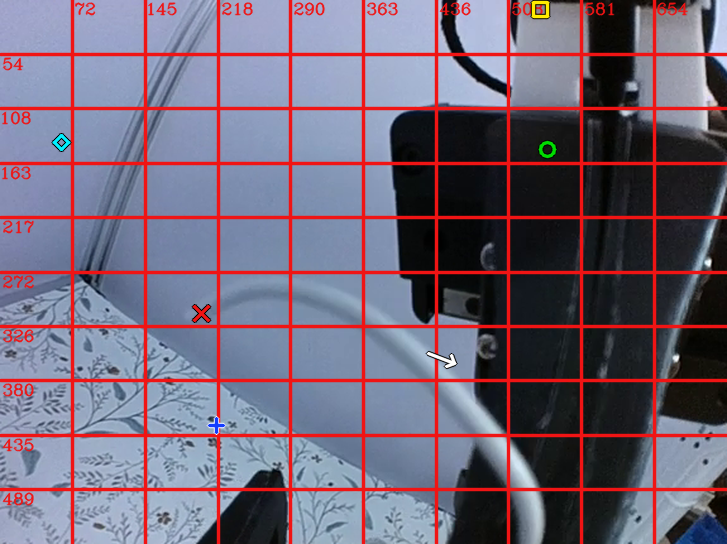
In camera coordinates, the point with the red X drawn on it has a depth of 0.60 metres.
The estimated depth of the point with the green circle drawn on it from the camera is 0.07 metres.
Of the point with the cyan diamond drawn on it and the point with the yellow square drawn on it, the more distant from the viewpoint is the point with the cyan diamond drawn on it.
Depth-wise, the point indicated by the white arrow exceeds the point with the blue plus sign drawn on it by 0.08 metres.
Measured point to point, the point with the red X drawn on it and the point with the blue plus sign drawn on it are 0.19 metres apart.
